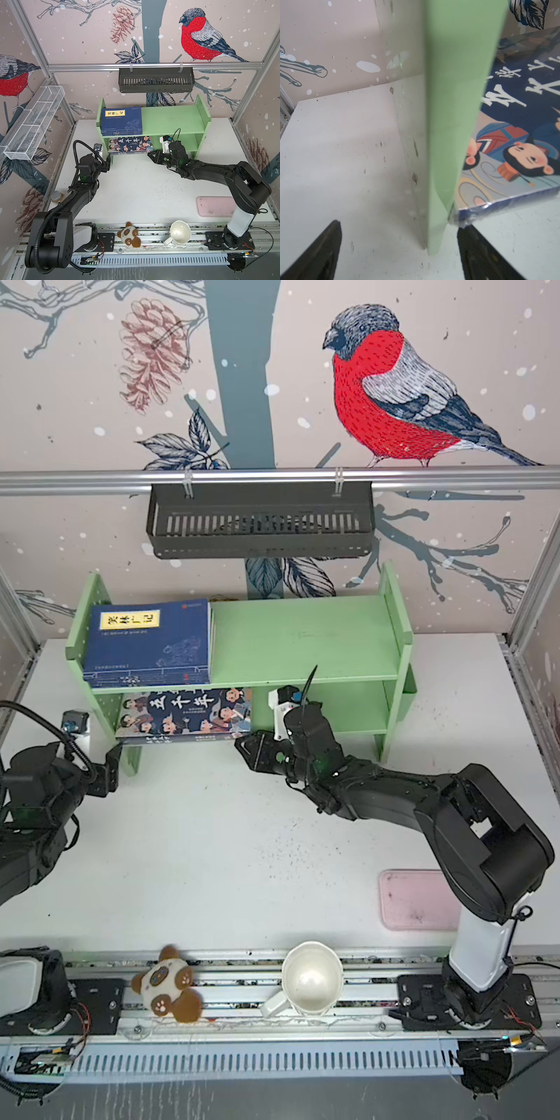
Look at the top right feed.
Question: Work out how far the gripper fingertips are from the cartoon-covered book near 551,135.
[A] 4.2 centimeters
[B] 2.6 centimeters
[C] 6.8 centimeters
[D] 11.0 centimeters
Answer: D

